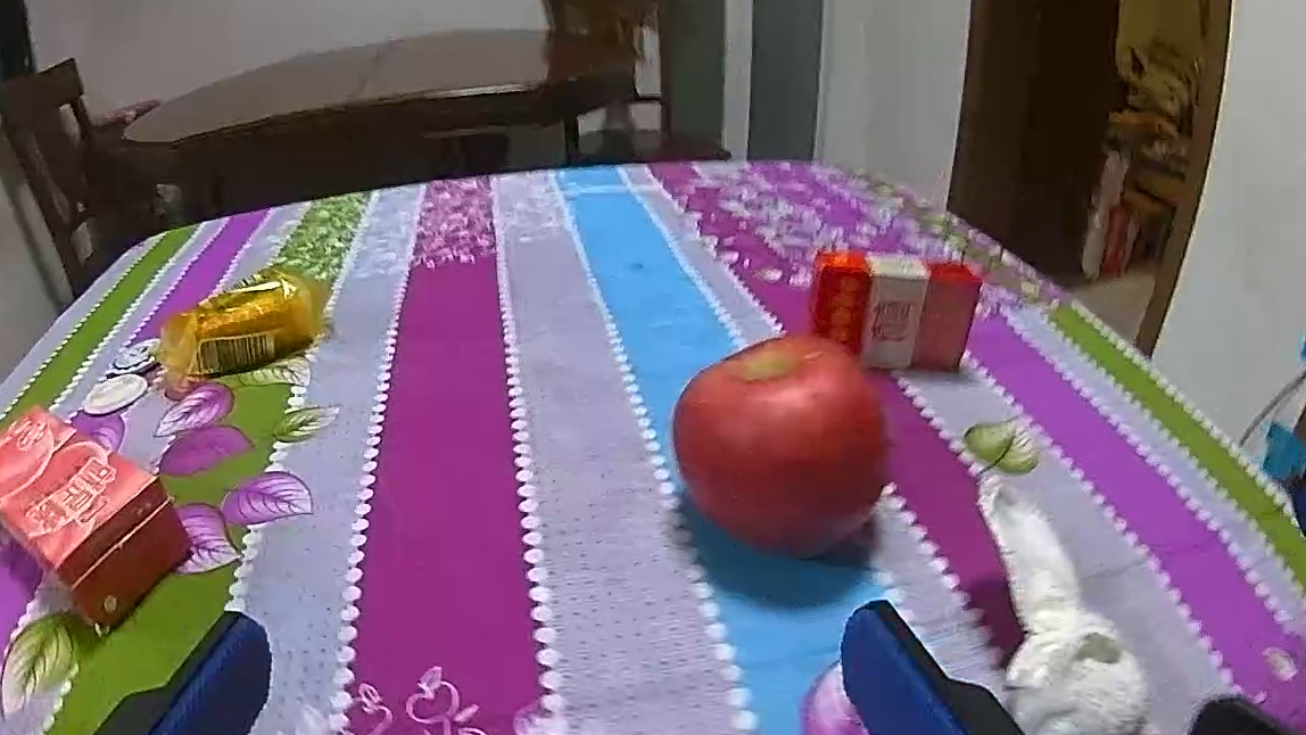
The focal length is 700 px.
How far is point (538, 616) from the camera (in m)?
0.217
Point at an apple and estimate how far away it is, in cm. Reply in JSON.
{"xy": [776, 431], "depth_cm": 20.0}
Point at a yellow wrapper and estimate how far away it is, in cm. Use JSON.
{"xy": [239, 329], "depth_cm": 34.2}
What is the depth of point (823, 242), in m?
0.461
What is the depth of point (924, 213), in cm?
52.4
